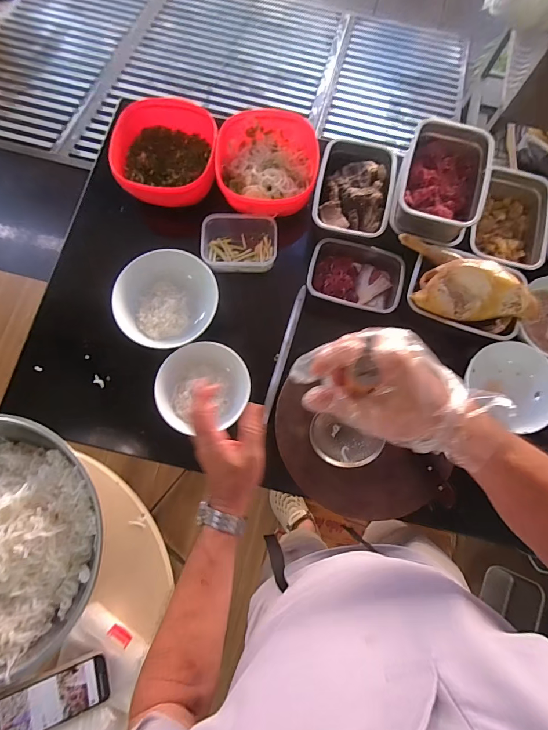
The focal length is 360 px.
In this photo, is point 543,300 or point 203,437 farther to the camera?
point 543,300

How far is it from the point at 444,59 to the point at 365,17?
0.51 m

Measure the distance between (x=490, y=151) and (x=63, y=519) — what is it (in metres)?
0.95

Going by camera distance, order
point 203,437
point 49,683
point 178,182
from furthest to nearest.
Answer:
point 178,182 > point 49,683 > point 203,437

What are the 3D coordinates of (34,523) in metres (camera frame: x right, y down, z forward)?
(-0.352, 0.234, 0.528)

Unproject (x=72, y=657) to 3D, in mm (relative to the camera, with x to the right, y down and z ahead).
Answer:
(-306, 445, 545)

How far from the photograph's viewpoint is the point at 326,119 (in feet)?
5.73

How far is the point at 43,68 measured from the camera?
1.83 metres

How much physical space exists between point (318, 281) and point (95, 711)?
79.4 cm

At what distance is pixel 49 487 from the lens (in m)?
0.55

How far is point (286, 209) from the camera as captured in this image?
724 mm

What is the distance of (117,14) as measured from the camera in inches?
78.28

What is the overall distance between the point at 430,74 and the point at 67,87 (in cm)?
185.4

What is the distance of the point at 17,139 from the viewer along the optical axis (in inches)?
64.38

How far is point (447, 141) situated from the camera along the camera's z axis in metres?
0.68

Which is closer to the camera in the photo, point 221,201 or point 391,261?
point 391,261

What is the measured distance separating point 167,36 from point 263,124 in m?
1.81

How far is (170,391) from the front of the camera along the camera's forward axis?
2.169 feet

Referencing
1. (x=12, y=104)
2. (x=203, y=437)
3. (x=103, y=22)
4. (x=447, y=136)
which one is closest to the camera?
(x=203, y=437)

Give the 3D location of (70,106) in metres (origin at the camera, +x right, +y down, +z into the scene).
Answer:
(-0.978, -1.241, 1.723)

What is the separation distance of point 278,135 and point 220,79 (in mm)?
1486

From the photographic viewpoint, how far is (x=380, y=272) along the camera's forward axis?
28.71 inches

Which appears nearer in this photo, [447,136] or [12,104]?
[447,136]
